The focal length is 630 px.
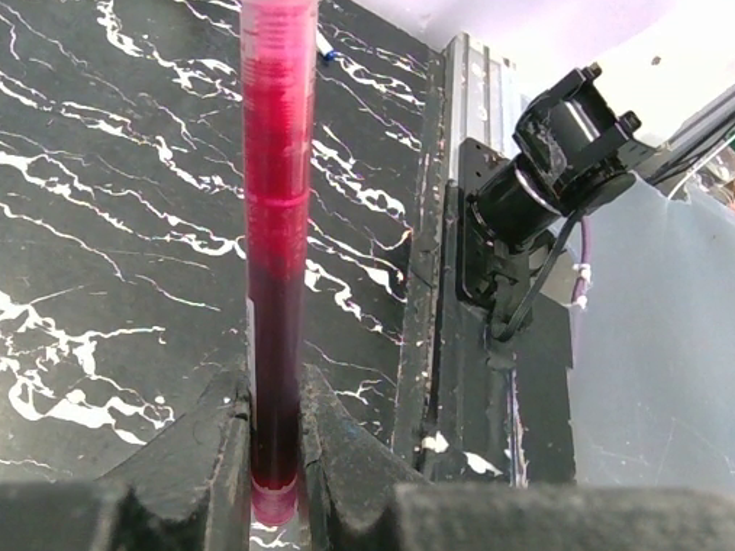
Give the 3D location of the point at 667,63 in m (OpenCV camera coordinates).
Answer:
(0.195, -0.139, 0.444)

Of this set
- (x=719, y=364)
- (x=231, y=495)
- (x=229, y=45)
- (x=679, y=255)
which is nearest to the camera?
(x=231, y=495)

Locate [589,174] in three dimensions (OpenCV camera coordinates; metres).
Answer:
(0.157, -0.072, 0.477)

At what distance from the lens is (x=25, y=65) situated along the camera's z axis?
0.391 meters

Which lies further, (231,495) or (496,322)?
(496,322)

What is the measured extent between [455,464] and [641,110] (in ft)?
0.887

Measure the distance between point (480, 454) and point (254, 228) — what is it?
0.371 metres

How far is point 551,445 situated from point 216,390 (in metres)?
0.398

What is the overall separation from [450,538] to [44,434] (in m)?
0.300

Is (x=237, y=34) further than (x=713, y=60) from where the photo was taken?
Yes

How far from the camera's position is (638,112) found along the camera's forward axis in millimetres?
457

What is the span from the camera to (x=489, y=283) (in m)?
0.522

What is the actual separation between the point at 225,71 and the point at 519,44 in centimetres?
40.5

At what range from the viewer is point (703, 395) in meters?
0.619

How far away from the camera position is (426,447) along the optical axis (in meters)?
0.408

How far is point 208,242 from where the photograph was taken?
397 millimetres

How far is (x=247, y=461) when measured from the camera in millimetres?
108

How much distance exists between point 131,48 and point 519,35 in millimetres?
471

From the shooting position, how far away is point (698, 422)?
1.934ft

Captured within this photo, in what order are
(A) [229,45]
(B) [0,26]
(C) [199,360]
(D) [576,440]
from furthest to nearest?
(A) [229,45]
(D) [576,440]
(B) [0,26]
(C) [199,360]

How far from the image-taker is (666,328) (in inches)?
25.51

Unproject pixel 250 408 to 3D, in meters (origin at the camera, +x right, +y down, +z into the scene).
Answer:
(-0.022, 0.024, 0.112)

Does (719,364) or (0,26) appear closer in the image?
(0,26)
